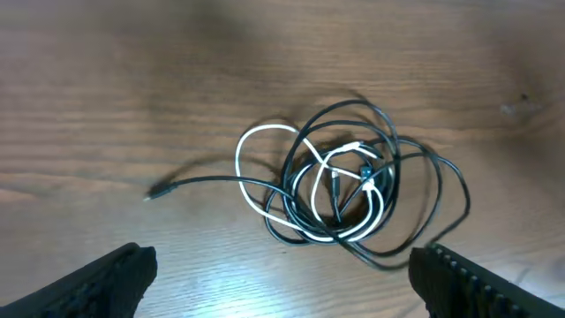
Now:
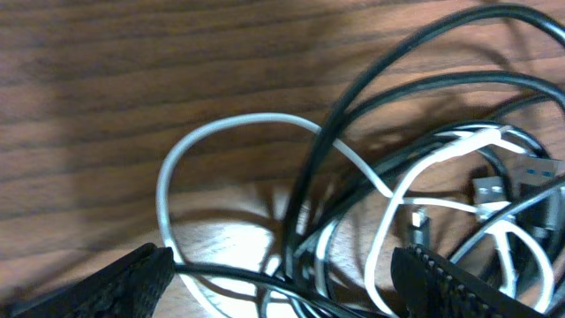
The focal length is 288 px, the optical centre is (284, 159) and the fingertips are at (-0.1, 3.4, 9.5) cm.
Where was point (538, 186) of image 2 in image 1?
[379, 168]
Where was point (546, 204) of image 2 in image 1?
[384, 176]
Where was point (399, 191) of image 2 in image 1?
[325, 160]
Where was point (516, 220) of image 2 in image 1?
[374, 183]
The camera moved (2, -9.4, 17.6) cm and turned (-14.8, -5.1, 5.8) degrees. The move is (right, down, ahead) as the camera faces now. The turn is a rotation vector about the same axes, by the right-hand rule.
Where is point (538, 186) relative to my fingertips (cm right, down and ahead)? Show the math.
In image 1: (379, 168)
Lens distortion: small
Without the rotation = (379, 168) rotated by (14.8, 5.1, -5.8) degrees = (408, 80)
Disparity in x = 408 − 538 = -130 px
Pixels from centre = 408 − 284 = 124 px
Depth = (focal length × move right − pixels from centre × move ahead) ÷ disparity = (288 × 2 − 124 × 17.6) ÷ (-130) = (576 − 2182.4) ÷ (-130) = -1606.4 ÷ (-130) = 12.4 cm
Right of the camera ≈ 11.1 cm
Down from the camera ≈ 1.2 cm
Offset = (right, down, depth) − fingertips = (11.1, 1.2, 12.4) − (-0.1, 3.4, 9.5) = (11.2, -2.2, 2.9) cm
If I closed now, would that point be between the fingertips? no
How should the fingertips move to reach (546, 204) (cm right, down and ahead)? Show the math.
In image 1: (384, 176)
Lens distortion: small
Without the rotation = (384, 176) rotated by (14.8, 5.1, -5.8) degrees = (414, 88)
Disparity in x = 414 − 546 = -132 px
Pixels from centre = 414 − 284 = 130 px
Depth = (focal length × move right − pixels from centre × move ahead) ÷ disparity = (288 × 2 − 130 × 17.6) ÷ (-132) = (576 − 2288) ÷ (-132) = -1712 ÷ (-132) = 13.0 cm
Right of the camera ≈ 12.0 cm
Down from the camera ≈ 2.1 cm
Offset = (right, down, depth) − fingertips = (12.0, 2.1, 13.0) − (-0.1, 3.4, 9.5) = (12.1, -1.3, 3.5) cm
If I closed now, would that point be between the fingertips? no
